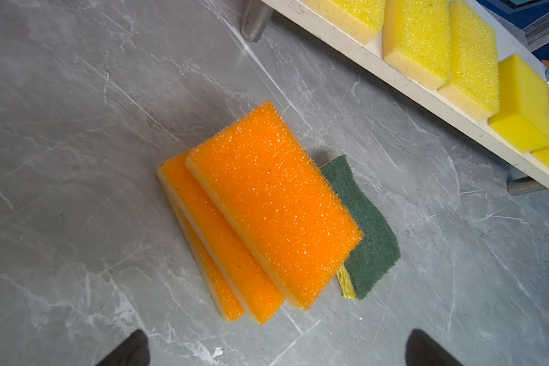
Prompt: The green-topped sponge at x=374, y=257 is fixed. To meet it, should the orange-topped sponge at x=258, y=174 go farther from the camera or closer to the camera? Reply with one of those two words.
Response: farther

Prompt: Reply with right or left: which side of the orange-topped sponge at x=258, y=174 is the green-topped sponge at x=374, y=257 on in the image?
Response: right

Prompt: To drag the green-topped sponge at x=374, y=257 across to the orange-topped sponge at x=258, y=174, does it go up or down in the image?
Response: up

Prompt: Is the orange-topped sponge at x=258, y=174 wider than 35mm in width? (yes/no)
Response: Yes

